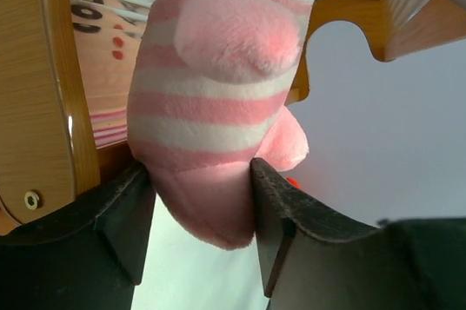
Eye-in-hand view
Q: Test item: indicate whether the shelf post @ 65,84 is located left or right of the gripper.
A: left
Q: How far are the pincers' tips from the pink striped toy @ 222,84? Round it.
A: 5 centimetres
